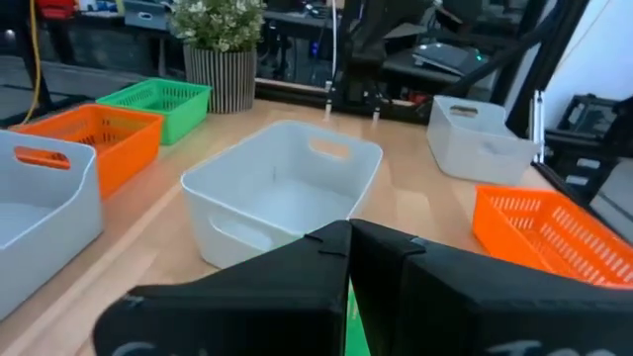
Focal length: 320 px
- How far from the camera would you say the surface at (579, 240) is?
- The camera is 0.359 m from the surface at (579, 240).
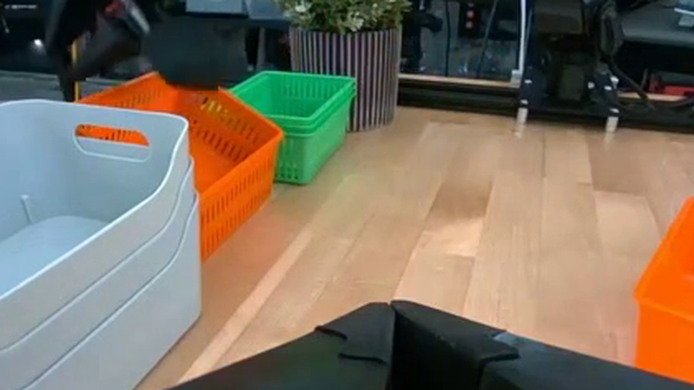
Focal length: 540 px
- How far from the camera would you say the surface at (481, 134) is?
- The camera is 0.679 m from the surface at (481, 134).
